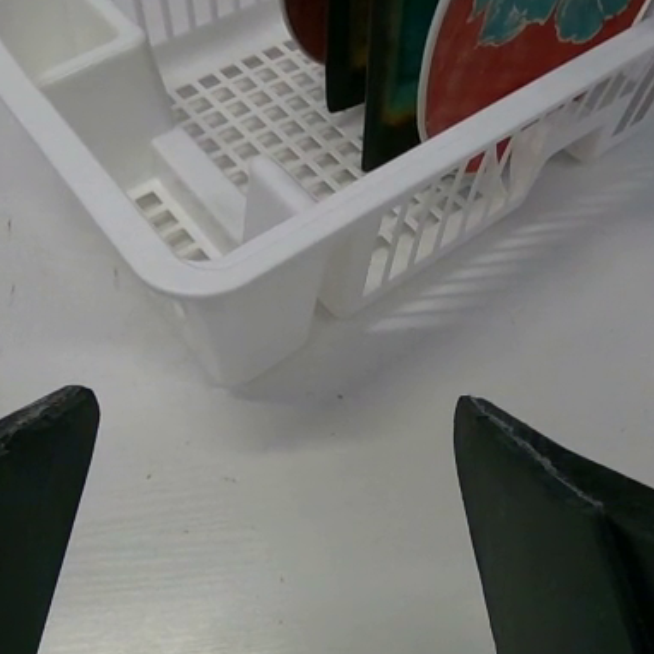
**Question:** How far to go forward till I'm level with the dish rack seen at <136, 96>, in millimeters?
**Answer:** Roughly 280 mm.

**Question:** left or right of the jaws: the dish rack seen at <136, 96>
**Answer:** Left, I think.

